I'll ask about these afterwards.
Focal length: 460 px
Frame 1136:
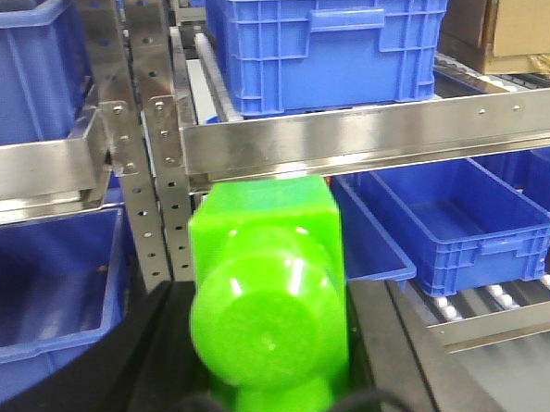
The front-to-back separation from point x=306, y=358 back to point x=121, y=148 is 57.1 cm.
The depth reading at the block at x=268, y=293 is 8.4 cm.
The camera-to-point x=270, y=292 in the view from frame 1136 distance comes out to 8.4 cm.
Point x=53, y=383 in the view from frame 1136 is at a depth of 7.7 cm.
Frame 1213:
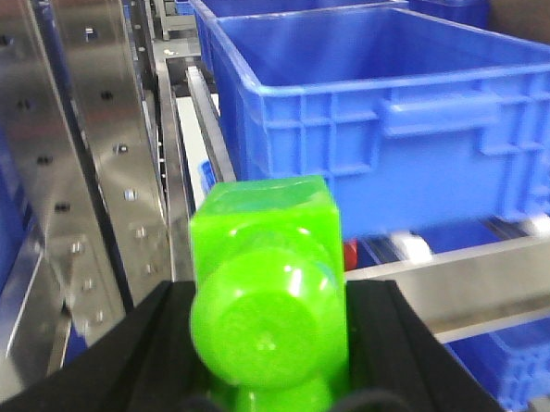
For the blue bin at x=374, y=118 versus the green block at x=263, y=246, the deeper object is the blue bin.
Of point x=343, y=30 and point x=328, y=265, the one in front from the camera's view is point x=328, y=265.
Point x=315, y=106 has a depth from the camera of 37.2 cm.
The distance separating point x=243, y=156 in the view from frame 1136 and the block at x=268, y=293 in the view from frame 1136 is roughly 58.9 cm.
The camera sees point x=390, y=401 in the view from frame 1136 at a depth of 7.6 cm.
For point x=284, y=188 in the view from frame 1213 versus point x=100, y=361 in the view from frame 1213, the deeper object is point x=284, y=188 in the view from frame 1213.
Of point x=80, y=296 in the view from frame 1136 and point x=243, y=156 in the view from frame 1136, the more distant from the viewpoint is point x=80, y=296 in the view from frame 1136.
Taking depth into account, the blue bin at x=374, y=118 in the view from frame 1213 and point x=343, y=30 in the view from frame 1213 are 42.9 cm apart.
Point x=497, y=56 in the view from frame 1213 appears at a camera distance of 52.0 cm.
